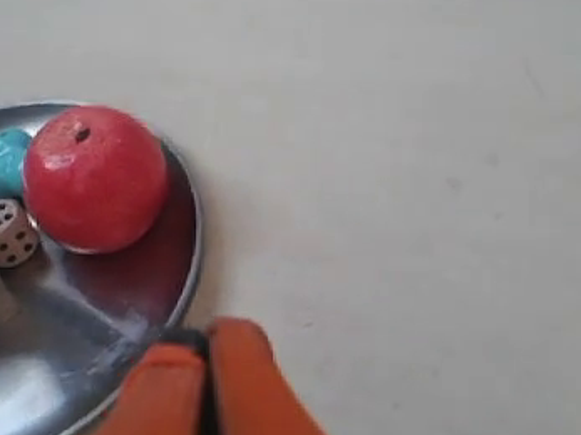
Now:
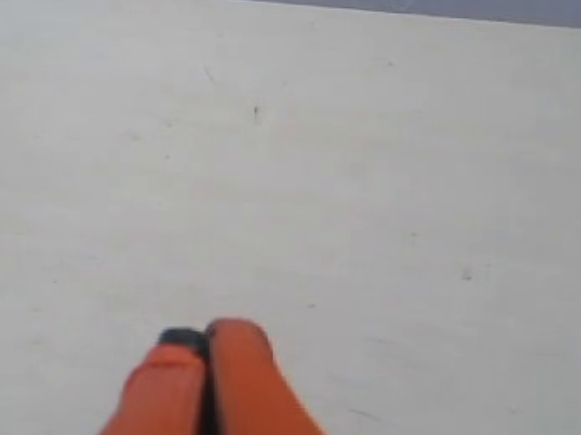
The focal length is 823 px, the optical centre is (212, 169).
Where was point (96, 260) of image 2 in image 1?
[438, 370]
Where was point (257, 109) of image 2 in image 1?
out of view
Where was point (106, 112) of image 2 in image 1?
[415, 144]
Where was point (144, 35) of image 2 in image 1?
[442, 16]
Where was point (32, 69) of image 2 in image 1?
[323, 80]
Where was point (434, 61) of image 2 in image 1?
out of view
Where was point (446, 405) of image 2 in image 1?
out of view
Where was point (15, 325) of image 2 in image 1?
out of view
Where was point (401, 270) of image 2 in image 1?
out of view
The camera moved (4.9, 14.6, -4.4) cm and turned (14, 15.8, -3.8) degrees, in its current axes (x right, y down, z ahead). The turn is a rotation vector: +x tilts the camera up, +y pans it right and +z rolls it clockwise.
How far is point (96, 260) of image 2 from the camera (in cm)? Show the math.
In image 1: (438, 370)
Lens distortion: small
Without the rotation = (438, 370) rotated by (-14, -15.8, 3.8) degrees = (193, 599)
Parallax in y = 599 − 260 = 339 px
Pixels from centre = 599 − 169 = 430 px
Depth = (focal length × move down − pixels from centre × move ahead) / parallax = (823 × 14.6 − 430 × (-4.4)) / 339 = (12015.8 − (-1892)) / 339 = 13907.8 / 339 = 41.0 cm
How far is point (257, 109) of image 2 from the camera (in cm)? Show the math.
In image 1: out of view, so can't triangulate
Depth ≈ 53.7 cm
